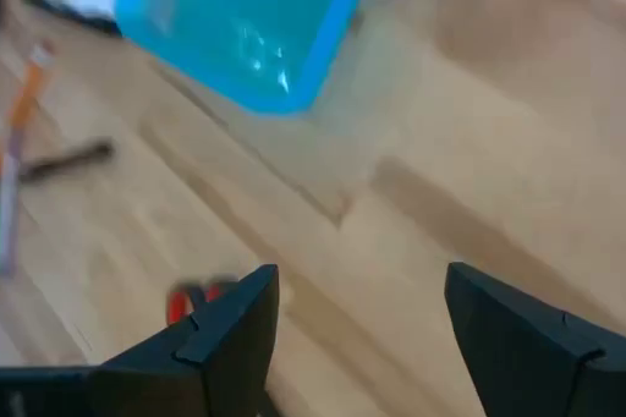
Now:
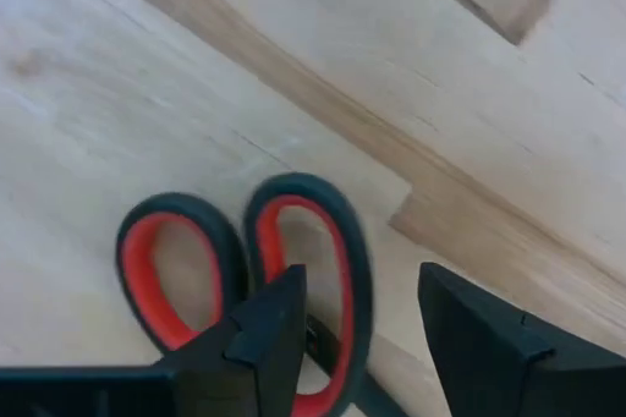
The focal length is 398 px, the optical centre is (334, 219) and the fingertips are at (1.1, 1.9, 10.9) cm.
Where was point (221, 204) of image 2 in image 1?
[203, 288]
